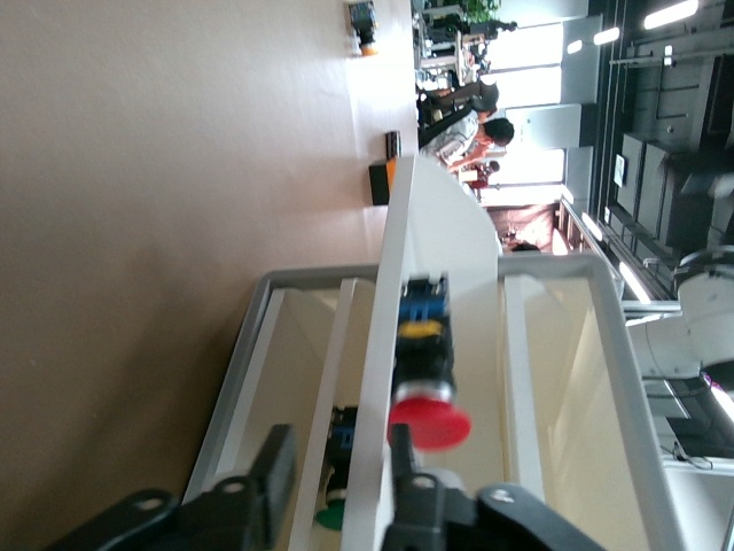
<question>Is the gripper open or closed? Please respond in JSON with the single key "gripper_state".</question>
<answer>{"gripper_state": "open"}</answer>
<question>Find the depth of the spot at pixel (390,344). In inches, please. Round it.</question>
<answer>By my estimate, the spot at pixel (390,344) is 7 inches from the camera.</answer>
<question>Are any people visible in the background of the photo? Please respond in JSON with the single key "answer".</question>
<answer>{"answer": "yes"}</answer>
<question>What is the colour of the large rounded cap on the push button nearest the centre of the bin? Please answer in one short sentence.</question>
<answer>The cap is red.</answer>
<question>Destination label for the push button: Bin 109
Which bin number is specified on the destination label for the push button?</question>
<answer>Bin 109</answer>
